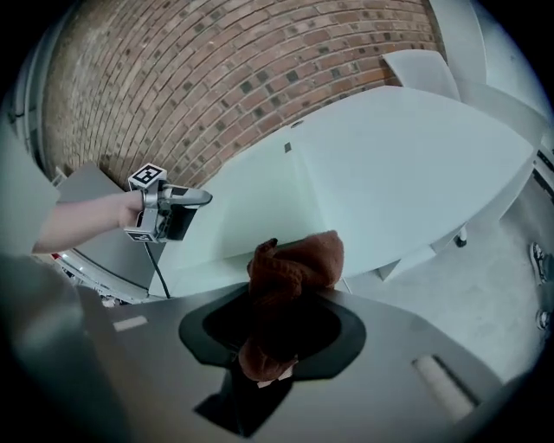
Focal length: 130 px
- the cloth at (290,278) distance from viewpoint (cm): 8
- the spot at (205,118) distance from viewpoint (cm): 46
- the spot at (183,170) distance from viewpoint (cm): 63
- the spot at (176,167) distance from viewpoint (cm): 61
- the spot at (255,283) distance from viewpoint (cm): 8
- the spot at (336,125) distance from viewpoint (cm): 29
